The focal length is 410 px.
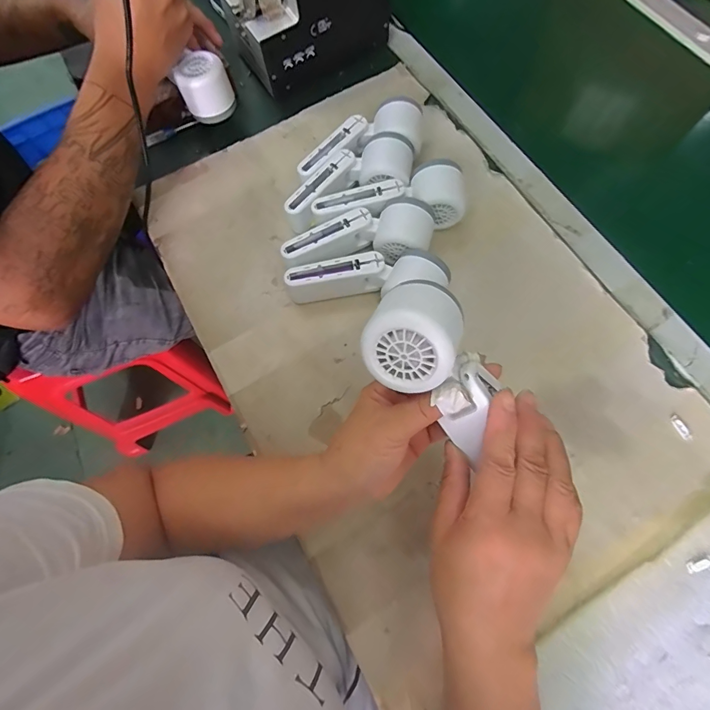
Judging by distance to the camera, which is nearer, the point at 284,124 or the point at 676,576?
the point at 676,576

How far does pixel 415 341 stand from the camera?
0.232 meters

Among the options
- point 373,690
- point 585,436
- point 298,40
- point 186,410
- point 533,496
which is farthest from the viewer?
point 186,410

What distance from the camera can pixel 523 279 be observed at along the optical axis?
44.4cm

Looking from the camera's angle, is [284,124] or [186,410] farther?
[186,410]

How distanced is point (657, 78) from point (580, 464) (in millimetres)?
937

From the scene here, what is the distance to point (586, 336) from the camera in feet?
1.364

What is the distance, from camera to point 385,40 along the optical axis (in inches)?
21.98

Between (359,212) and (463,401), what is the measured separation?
268 millimetres

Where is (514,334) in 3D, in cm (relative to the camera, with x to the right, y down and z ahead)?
(16.9, -2.2, 42.9)

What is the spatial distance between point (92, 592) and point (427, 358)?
225 millimetres

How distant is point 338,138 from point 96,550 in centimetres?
45.9

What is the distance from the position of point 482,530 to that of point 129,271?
2.120 ft

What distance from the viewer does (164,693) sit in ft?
0.648

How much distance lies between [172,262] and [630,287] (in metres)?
0.514

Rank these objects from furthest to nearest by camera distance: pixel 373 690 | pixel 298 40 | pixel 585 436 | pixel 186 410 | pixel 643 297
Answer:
pixel 186 410, pixel 298 40, pixel 643 297, pixel 585 436, pixel 373 690

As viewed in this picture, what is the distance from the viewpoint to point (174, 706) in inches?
7.71

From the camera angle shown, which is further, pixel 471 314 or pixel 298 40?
pixel 298 40

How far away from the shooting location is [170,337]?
2.094 feet

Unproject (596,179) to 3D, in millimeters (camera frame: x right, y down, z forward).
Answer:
(602, -438, 1010)

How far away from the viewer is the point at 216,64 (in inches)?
18.18

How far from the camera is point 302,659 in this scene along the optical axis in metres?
0.256

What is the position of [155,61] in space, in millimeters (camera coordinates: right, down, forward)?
(-207, -305, 422)
